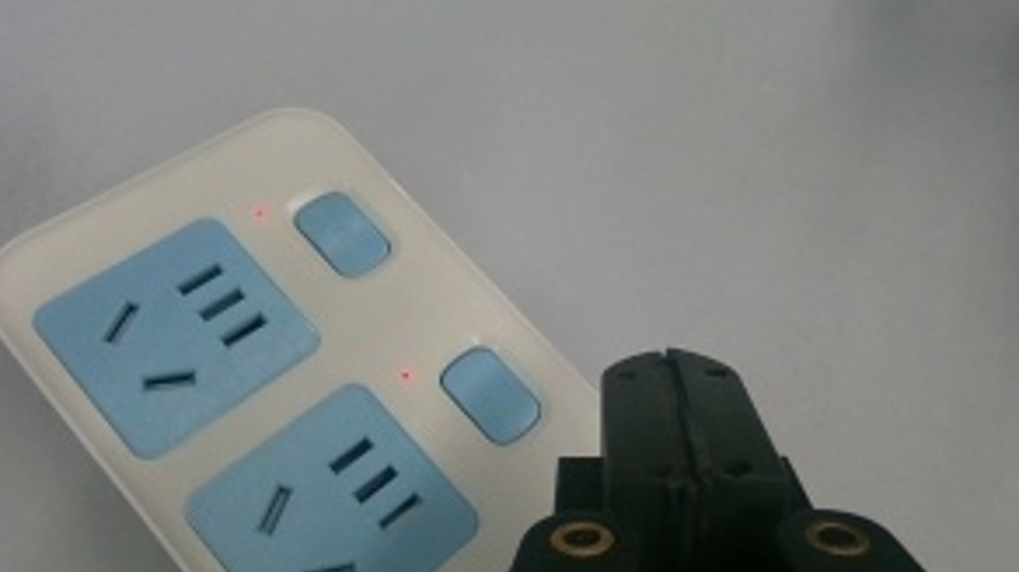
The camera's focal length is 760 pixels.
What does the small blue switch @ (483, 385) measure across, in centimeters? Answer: Approximately 1.1 cm.
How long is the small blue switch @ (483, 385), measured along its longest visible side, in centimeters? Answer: Roughly 1.8 cm at its longest.
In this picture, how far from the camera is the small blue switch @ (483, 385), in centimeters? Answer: Roughly 13.7 cm from the viewpoint.
